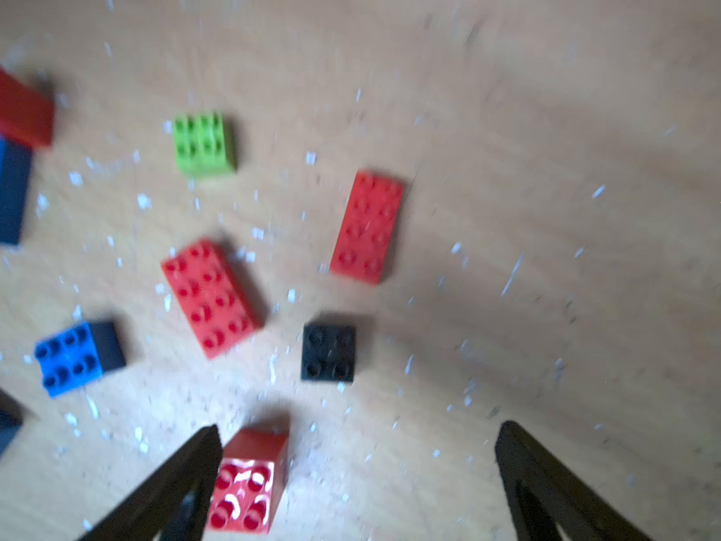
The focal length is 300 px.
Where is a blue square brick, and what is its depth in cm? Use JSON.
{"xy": [79, 354], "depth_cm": 17.2}
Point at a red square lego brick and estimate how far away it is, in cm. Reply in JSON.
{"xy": [212, 299], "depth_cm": 17.9}
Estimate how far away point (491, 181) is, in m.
0.213
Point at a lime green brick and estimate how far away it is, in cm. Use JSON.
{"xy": [203, 134], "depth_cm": 19.1}
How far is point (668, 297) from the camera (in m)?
0.207
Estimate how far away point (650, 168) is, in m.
0.219
